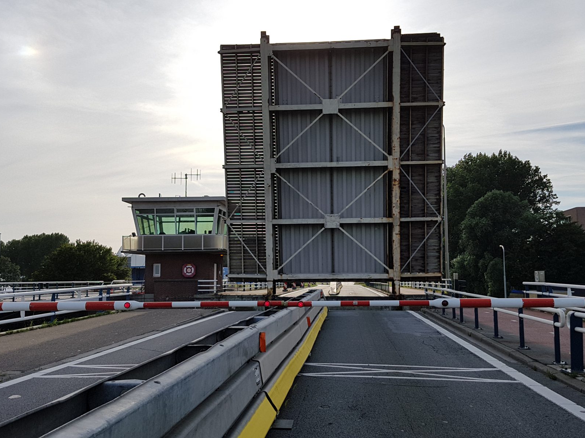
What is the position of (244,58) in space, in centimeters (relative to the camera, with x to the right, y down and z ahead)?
(-144, -488, 1579)

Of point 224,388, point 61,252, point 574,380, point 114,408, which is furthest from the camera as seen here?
point 61,252

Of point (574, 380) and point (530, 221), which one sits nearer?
point (574, 380)

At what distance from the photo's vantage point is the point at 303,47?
597 inches

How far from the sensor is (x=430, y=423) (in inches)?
223

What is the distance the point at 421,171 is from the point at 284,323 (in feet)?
28.9

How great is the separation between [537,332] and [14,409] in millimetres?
11979

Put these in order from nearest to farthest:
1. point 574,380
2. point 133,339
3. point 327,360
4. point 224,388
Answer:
point 224,388
point 574,380
point 327,360
point 133,339

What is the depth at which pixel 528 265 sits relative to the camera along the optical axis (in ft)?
196

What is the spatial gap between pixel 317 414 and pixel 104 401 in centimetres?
304

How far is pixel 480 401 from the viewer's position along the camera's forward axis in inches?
262

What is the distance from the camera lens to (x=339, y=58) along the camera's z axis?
15463mm

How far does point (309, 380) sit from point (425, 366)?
8.03 ft

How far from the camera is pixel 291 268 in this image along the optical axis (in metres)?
16.1

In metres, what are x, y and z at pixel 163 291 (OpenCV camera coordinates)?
(-8.79, 4.91, 35.70)

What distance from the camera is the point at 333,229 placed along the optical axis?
15.8 metres

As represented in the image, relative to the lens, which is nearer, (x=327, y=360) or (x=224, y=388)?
(x=224, y=388)

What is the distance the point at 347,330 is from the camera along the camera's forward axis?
1515 cm

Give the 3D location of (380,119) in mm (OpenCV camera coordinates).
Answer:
(2630, -2956, 15386)

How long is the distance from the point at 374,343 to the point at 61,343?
767cm

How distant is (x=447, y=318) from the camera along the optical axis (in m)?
18.0

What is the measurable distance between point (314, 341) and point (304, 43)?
8.52 m

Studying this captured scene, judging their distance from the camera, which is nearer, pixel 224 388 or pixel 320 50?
pixel 224 388
